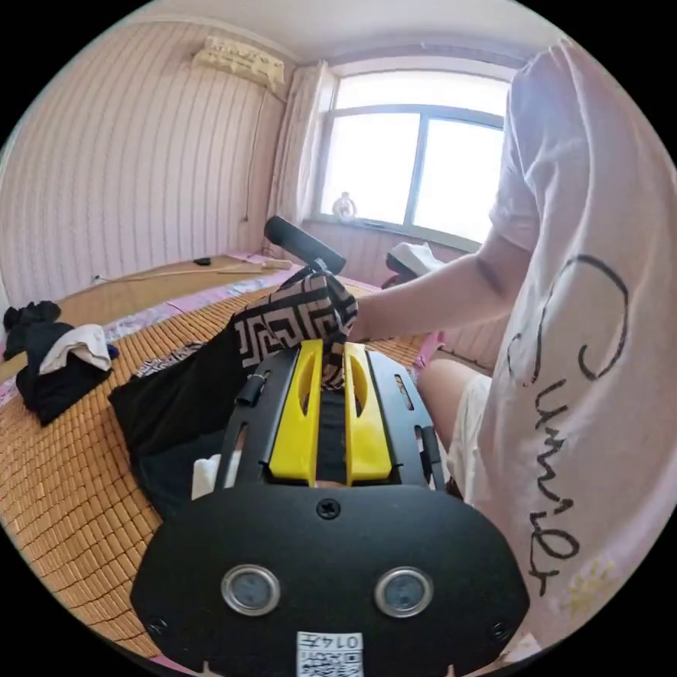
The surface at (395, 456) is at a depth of 0.06 m.
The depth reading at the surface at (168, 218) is 1.25 m.
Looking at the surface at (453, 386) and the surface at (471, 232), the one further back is the surface at (471, 232).
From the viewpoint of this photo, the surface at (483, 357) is 1.70 m away.
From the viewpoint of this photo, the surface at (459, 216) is 1.52 m away.
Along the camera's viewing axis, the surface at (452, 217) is 1.55 m out.
